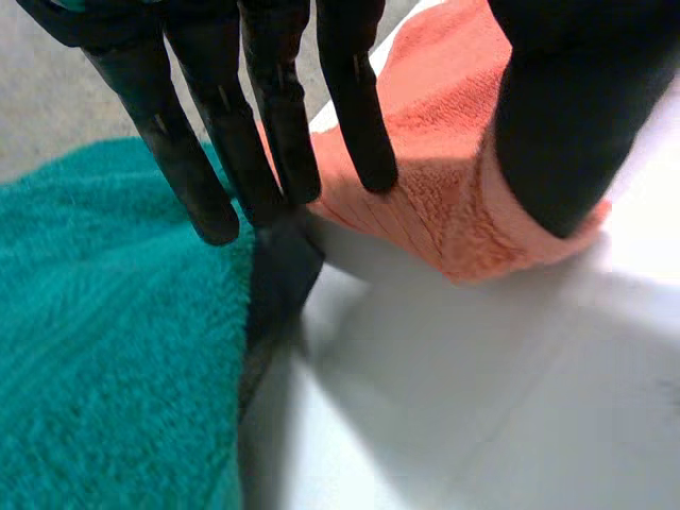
(1) what is distance of point (330, 426) to the camera
Use centimeters. Tell me briefly.
Solution: Roughly 16 centimeters from the viewpoint.
(2) Range to point (304, 487) in centimeters? Tell me briefly.
Solution: Roughly 15 centimeters.
(3) Give me the range from the camera to point (387, 35). Use centimeters. Answer in a sentence.
Solution: Point (387, 35) sits about 64 centimeters away.
(4) What distance is point (118, 164) from the camera at in centimeters? Answer in a sentence.
Solution: It's roughly 25 centimeters from the lens.
(5) Give me the range from the camera to point (264, 486). Use centimeters. Answer in a sentence.
Solution: The depth is 16 centimeters.
